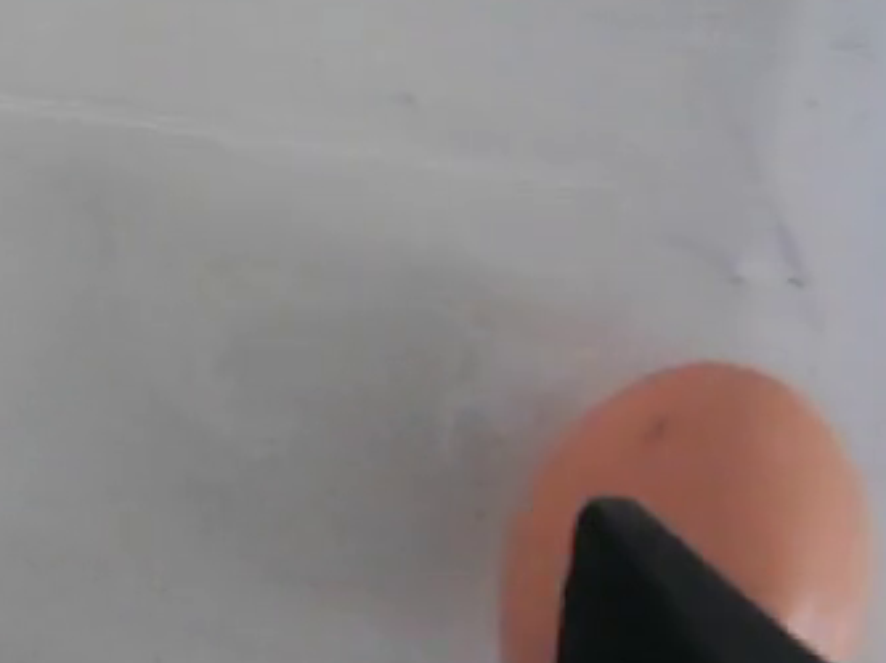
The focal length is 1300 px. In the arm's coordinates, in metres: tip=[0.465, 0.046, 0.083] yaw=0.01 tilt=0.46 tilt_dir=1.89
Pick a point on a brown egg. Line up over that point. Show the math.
Brown egg: pixel (712, 444)
Spot straight below the gripper: (337, 495)
Gap right in the picture: about 0.048 m
Gap up in the picture: about 0.013 m
Picture right, in the arm's axes = (cos(yaw), sin(yaw)) = (cos(0.01), sin(0.01)) = (1.000, 0.010)
Picture up, in the arm's axes = (-sin(yaw), cos(yaw)) = (-0.010, 1.000)
Move = gap right * picture right + gap up * picture up = 0.048 * (1.000, 0.010) + 0.013 * (-0.010, 1.000) = (0.048, 0.013) m
Goal = tip + move = (0.465, 0.046) + (0.048, 0.013) = (0.513, 0.059) m
Length of the move = sqrt(0.048^2 + 0.013^2) = 0.050 m
Lined up already (within 0.02 m)? 0.050 >= 0.02, so no
